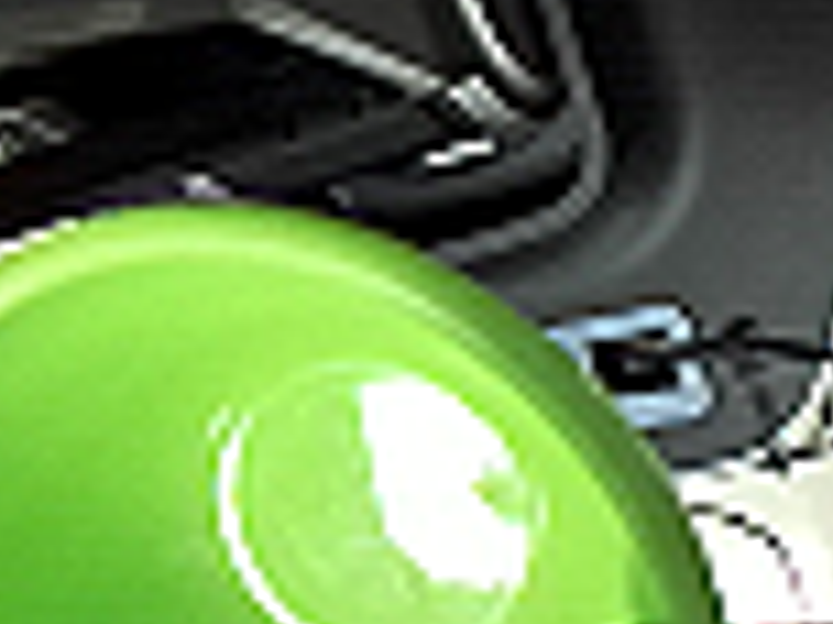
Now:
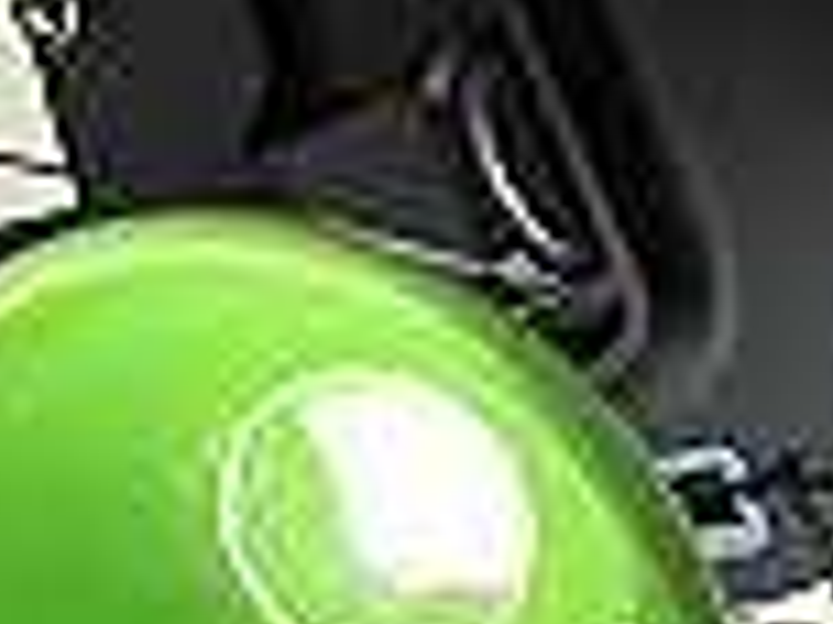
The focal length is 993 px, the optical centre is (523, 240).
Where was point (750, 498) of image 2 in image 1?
[690, 361]
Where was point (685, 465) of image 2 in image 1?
[631, 324]
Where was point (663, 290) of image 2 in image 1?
[627, 131]
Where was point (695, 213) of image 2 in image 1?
[667, 56]
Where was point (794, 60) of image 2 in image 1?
out of view
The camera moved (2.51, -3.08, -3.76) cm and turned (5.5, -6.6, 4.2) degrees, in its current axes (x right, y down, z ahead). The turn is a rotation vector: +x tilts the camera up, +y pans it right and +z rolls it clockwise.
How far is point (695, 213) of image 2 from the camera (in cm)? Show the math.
In image 1: (667, 56)
Lens distortion: small
Without the rotation = (667, 56) rotated by (-5.5, 6.6, -4.2) degrees = (773, 136)
Disparity in x = 773 − 695 = 78 px
Pixels from centre = 773 − 523 = 250 px
Depth = (focal length × move right − pixels from centre × move ahead) ÷ disparity = (993 × 2.51 − 250 × (-3.76)) ÷ 78 = (2492.43 − (-940)) ÷ 78 = 3432.43 ÷ 78 = 44.0 cm
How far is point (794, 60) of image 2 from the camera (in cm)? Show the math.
In image 1: out of view, so can't triangulate
Depth by eye ≈ 42.2 cm
